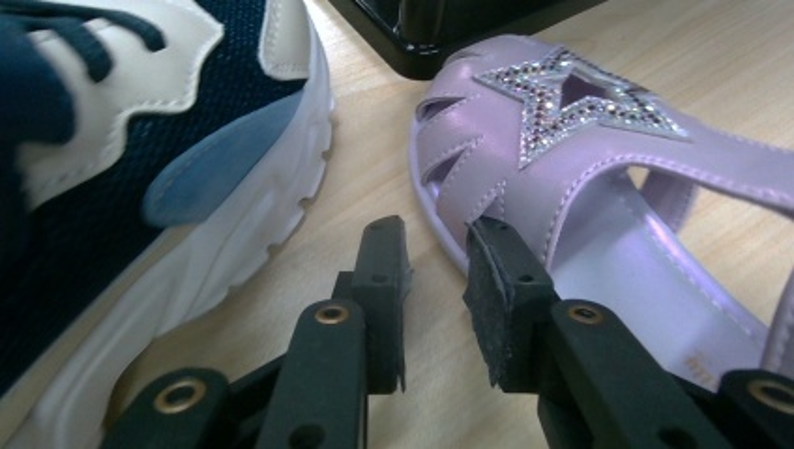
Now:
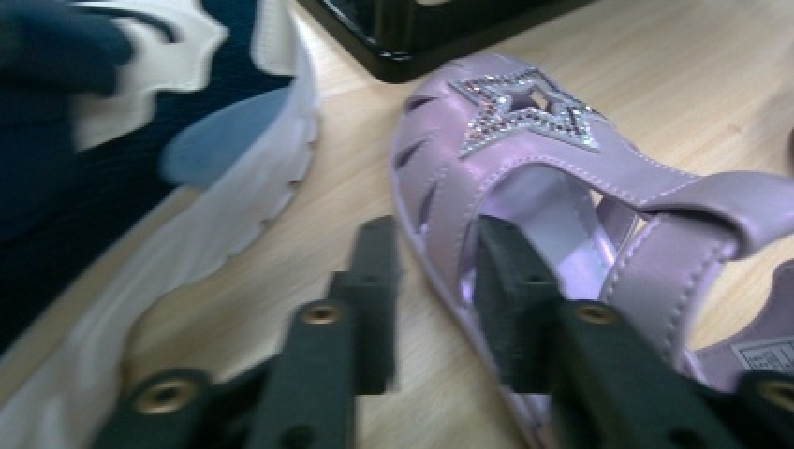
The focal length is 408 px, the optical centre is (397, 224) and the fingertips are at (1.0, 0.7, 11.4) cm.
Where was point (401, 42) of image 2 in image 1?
[429, 34]
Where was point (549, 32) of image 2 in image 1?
[596, 18]
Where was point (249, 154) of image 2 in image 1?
[254, 175]
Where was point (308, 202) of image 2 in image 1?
[323, 221]
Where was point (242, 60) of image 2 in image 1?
[246, 65]
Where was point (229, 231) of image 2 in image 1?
[231, 261]
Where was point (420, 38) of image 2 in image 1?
[450, 28]
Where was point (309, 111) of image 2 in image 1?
[323, 116]
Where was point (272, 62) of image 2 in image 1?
[279, 65]
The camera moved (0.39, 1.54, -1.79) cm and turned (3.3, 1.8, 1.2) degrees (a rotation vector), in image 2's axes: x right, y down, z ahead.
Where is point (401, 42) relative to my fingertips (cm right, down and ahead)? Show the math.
Same point in image 1: (429, 34)
Lens distortion: small
Corrected for the turn = (429, 34) rotated by (-3.3, -1.8, -1.2) degrees = (412, 62)
Parallax in y = 62 - 42 = 20 px
Pixels from centre = 62 - 224 = -162 px
Depth = (focal length × move down - pixels from centre × move ahead) / parallax = (408 × 1.54 - (-162) × (-1.79)) / 20 = (628.32 - 289.98) / 20 = 338.34 / 20 = 16.9 cm
Right of the camera = (x - centre x) × depth / focal length = (401 - 397) × 16.9 / 408 = 0.2 cm
Down from the camera = (y - centre y) × depth / focal length = (42 - 224) × 16.9 / 408 = -7.5 cm
From the fingertips = (right, down, depth) - fingertips = (0.2, -7.5, 16.9) - (1.0, 0.7, 11.4) = (-0.8, -8.2, 5.5) cm
Between the fingers? no
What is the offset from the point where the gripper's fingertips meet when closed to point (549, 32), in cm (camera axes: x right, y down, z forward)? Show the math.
Same point in image 1: (596, 18)
Lens distortion: small
Corrected for the turn = (596, 18) rotated by (-3.3, -1.8, -1.2) degrees = (571, 46)
Parallax in x = 571 - 549 = 22 px
Pixels from centre = 571 - 397 = 174 px
Depth = (focal length × move right - pixels from centre × move ahead) / parallax = (408 × 0.39 - 174 × (-1.79)) / 22 = (159.12 - (-311.46)) / 22 = 470.58 / 22 = 21.4 cm
Right of the camera = (x - centre x) × depth / focal length = (549 - 397) × 21.4 / 408 = 8.0 cm
Down from the camera = (y - centre y) × depth / focal length = (32 - 224) × 21.4 / 408 = -10.1 cm
From the fingertips = (right, down, depth) - fingertips = (8.0, -10.1, 21.4) - (1.0, 0.7, 11.4) = (7.0, -10.8, 10.0) cm
Between the fingers? no
